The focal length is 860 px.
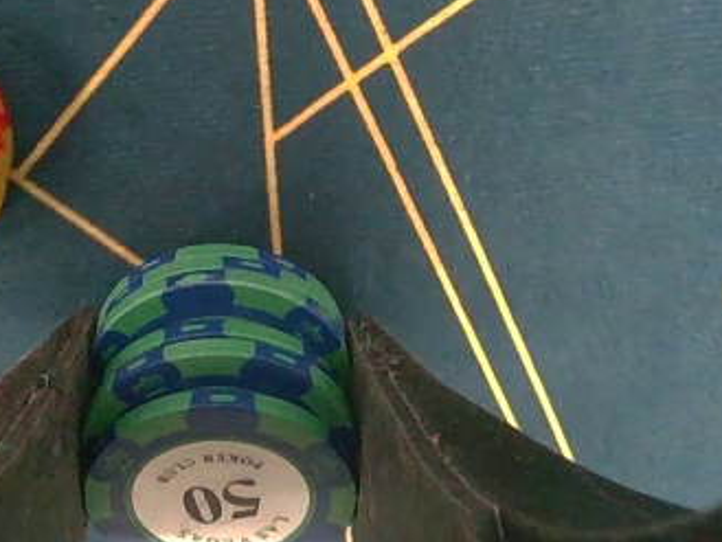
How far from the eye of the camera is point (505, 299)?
155 millimetres

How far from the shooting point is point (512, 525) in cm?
6.4

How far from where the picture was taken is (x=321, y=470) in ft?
0.40

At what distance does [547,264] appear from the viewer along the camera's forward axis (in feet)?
0.50

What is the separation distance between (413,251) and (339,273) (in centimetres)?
1.3

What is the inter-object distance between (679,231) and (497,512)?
0.09m

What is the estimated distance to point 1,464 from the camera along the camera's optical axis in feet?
0.26

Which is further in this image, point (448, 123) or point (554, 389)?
point (554, 389)

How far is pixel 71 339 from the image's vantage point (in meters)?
0.12

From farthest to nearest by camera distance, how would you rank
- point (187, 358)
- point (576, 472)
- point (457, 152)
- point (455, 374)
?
point (455, 374) > point (457, 152) > point (187, 358) > point (576, 472)

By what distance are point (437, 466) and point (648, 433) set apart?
101mm

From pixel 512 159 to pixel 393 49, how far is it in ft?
0.09

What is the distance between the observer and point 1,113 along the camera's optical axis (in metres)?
0.12

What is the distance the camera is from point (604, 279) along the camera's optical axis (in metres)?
0.15

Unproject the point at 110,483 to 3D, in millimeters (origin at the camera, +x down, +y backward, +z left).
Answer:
(30, -119, 35)

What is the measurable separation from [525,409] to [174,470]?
7.5 cm

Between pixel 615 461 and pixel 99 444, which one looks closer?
pixel 99 444

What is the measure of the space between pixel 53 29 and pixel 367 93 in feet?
0.16

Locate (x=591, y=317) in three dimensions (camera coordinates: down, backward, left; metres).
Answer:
(0.008, -0.158, -0.040)

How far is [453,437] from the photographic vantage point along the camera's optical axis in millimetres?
94

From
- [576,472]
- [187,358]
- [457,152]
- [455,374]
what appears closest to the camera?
[576,472]

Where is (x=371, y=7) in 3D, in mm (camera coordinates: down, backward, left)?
(-38, -124, -1)

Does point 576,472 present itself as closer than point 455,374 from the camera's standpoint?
Yes
